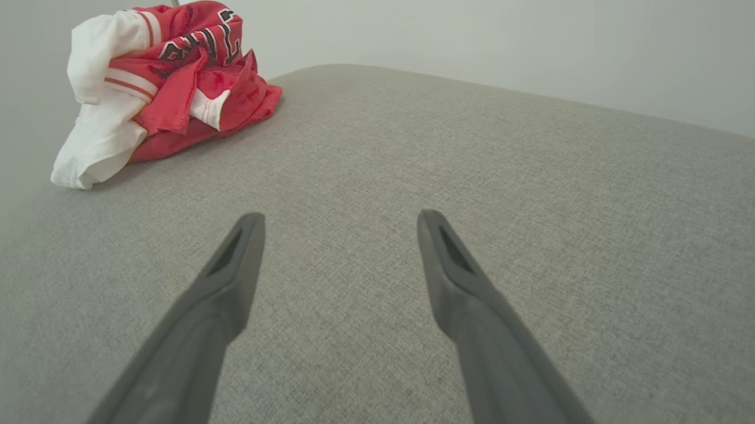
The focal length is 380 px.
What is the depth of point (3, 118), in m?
0.75
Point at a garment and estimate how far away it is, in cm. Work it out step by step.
Location: (161, 70)
Edges: (119, 12), (173, 152)
Size in the image = sqrt((173 - 119)**2 + (152 - 12)**2) = 150 px
Physical size ~ 13.3 cm
Distance = focal length * physical size / size in the image = 380 * 13.3 / 150 = 33.7 cm
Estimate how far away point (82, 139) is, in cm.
31.5
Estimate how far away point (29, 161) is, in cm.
80.4
